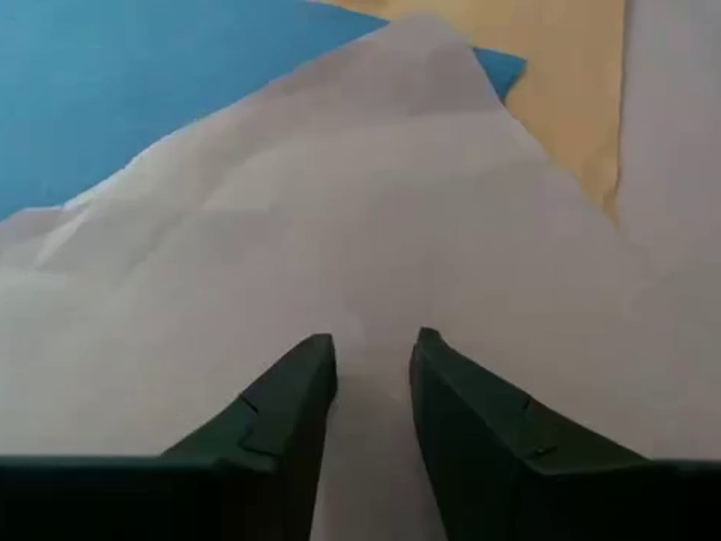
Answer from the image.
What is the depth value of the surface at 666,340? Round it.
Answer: That's 0.11 m.
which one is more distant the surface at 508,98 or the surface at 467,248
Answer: The surface at 508,98 is the more distant one.
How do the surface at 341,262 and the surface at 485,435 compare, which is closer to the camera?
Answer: That would be the surface at 485,435.
